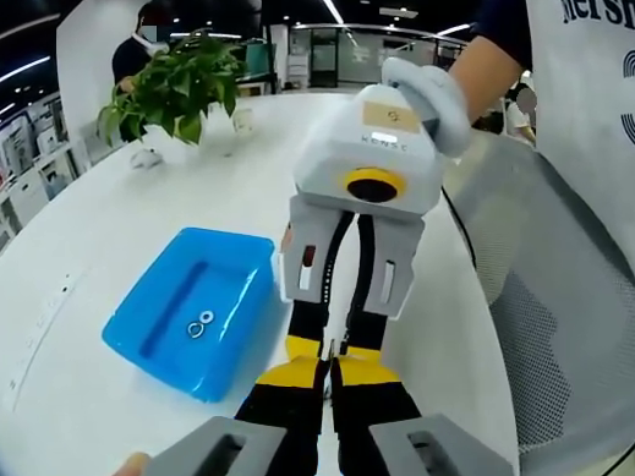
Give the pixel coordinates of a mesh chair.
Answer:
[541,312]

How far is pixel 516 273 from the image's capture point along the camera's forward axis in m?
0.256

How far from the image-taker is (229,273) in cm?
28.9

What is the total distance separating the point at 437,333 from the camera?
8.71 inches

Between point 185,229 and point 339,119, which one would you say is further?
point 185,229

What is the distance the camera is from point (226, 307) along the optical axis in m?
0.250

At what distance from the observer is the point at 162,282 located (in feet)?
0.788

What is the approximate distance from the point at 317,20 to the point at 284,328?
262.94 inches

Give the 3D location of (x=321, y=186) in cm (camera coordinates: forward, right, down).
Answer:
(12.2, 0.2, -2.5)

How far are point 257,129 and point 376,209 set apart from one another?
30.58 inches

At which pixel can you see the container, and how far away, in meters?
(193, 308), 0.247 meters

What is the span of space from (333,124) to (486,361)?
24.4 cm

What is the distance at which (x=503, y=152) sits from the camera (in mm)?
302

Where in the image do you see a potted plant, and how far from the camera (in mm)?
[174, 86], 394 mm

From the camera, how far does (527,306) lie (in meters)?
0.228

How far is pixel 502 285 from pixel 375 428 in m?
0.319

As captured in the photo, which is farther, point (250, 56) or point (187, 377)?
point (250, 56)

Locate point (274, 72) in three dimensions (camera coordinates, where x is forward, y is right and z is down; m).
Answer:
(1.525, -0.308, -1.158)

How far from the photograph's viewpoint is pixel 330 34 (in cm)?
466.3

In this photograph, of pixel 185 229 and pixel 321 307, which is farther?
pixel 185 229
